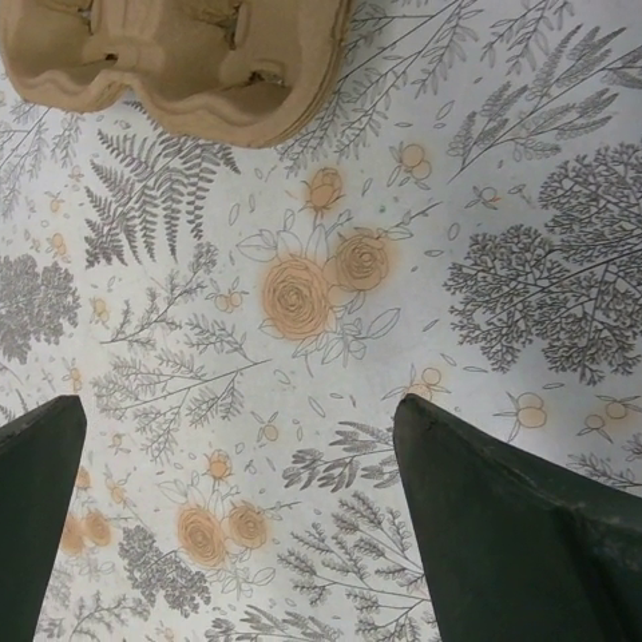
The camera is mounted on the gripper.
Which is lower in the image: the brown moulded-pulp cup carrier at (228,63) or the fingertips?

the fingertips

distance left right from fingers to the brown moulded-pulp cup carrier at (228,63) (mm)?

5 mm to the left

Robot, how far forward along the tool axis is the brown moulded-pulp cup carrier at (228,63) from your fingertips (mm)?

198 mm

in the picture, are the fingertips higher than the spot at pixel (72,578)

yes

